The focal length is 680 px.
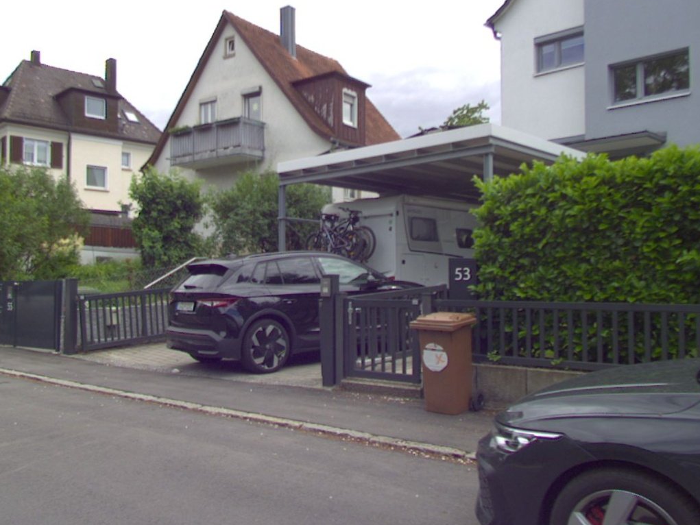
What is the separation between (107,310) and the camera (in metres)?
13.7

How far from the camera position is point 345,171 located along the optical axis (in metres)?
13.4

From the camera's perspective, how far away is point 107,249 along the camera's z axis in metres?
26.1

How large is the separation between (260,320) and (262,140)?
586 inches

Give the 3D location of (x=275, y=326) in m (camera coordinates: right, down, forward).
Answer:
(-1.01, 0.84, 9.18)

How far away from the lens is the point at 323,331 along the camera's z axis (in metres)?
7.94

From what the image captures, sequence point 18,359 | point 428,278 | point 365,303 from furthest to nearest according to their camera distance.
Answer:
point 428,278, point 18,359, point 365,303

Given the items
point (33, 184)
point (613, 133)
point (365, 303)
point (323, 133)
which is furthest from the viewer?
point (323, 133)

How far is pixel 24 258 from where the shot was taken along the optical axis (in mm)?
15460

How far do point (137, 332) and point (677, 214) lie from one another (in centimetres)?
891

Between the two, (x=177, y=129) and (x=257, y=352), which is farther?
(x=177, y=129)

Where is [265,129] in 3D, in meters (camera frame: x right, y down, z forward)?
(-2.89, -4.39, 23.05)

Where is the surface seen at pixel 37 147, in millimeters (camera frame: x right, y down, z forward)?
(-15503, -5568, 32288)

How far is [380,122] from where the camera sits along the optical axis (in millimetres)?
28008

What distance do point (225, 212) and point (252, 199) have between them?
0.80 meters

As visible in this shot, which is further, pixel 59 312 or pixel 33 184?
pixel 33 184

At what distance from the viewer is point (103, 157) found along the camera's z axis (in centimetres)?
3440

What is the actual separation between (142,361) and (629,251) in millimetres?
7326

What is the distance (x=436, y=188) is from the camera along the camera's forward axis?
1596 centimetres

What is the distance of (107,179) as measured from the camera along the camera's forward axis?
34614 mm

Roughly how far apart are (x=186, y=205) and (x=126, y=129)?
23237 mm

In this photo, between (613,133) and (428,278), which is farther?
(613,133)

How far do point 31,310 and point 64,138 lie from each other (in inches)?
957
